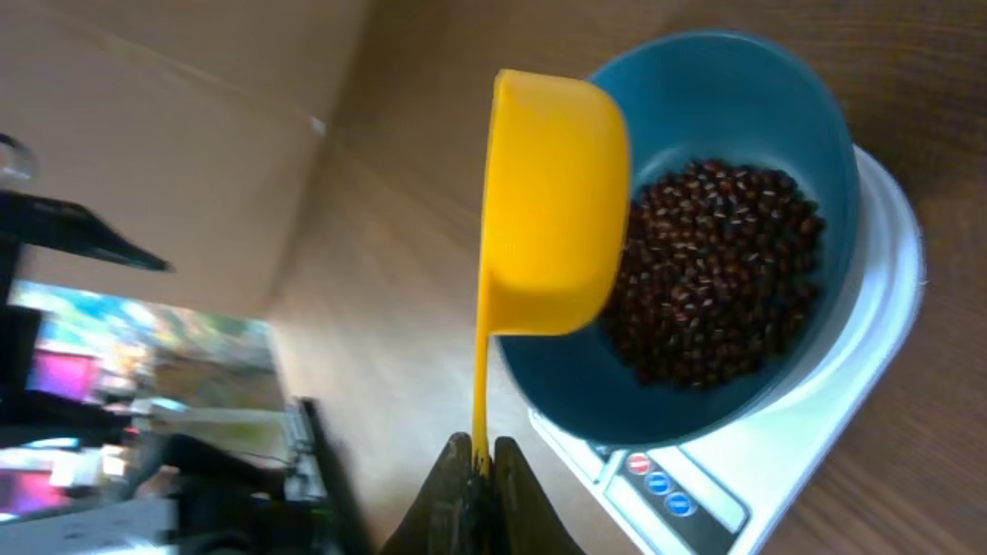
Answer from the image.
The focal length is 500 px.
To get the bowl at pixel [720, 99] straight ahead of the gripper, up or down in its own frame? up
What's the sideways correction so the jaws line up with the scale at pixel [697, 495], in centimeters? right 10.0
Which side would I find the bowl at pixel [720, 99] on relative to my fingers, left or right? right
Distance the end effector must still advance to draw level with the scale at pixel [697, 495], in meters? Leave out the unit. 0.103
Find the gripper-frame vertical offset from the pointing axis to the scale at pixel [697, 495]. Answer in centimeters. down 12.5
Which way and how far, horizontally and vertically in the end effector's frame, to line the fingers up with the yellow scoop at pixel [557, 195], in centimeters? right 1.4 and up 4.3
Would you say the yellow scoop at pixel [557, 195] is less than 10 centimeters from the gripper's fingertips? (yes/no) Yes
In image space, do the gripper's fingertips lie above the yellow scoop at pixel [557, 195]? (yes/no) No
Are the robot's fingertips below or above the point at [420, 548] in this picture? Above
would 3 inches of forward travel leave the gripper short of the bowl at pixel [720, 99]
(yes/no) Yes
